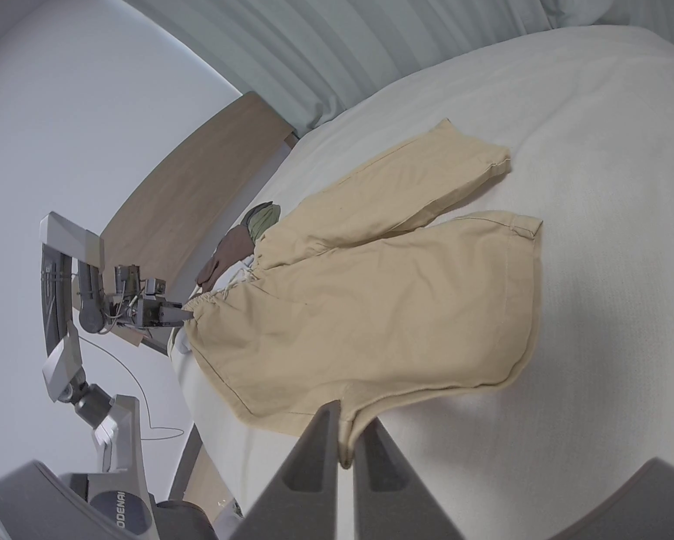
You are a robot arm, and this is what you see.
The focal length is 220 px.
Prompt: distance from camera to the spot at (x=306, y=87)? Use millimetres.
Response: Its depth is about 1075 millimetres.

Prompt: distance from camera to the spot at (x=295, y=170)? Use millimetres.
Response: Its depth is about 854 millimetres.

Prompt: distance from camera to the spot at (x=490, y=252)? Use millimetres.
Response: Its depth is about 150 millimetres.

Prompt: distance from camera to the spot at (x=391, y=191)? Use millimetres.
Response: Its depth is about 301 millimetres.

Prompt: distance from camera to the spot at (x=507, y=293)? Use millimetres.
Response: Its depth is about 126 millimetres.

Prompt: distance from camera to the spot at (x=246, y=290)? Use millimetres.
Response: Its depth is about 379 millimetres.

